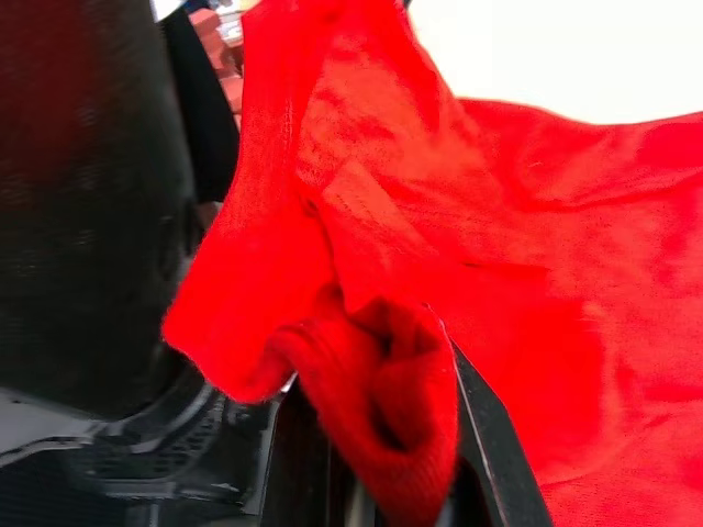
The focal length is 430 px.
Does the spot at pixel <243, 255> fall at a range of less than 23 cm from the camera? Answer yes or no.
yes
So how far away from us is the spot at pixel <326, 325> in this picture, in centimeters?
Its depth is about 6.9 cm.
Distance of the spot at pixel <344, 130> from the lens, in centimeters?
About 11.8 cm from the camera.
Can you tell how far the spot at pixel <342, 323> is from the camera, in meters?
Close to 0.071 m.
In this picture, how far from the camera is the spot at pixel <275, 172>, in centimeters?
It's 10.4 cm away.
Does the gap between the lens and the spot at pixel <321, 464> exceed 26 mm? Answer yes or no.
yes
